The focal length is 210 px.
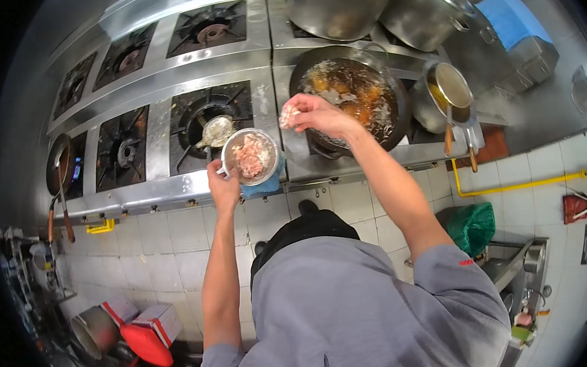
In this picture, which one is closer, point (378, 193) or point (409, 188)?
point (409, 188)

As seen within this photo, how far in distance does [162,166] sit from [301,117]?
0.495 metres

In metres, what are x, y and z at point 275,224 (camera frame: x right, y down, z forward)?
(-0.118, 0.264, 1.314)

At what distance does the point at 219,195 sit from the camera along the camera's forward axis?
1.498ft

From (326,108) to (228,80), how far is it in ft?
1.511

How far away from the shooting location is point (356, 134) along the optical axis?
37.2 cm

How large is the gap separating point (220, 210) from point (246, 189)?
0.159 meters

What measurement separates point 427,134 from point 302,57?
0.565 meters

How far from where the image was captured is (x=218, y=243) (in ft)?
1.338

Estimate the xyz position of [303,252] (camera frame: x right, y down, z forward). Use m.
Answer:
(0.019, 0.138, 0.398)

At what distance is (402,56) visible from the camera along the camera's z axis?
664 millimetres

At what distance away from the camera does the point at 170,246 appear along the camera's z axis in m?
1.230

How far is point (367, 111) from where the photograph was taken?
0.601 meters

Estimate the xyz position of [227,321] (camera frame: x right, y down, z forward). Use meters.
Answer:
(-0.133, 0.267, 0.322)

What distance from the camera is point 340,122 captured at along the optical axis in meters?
0.378

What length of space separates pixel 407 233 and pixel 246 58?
2.625 feet

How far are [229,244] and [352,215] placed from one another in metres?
1.160

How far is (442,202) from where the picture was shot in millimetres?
1459

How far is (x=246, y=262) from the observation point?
132.2 cm
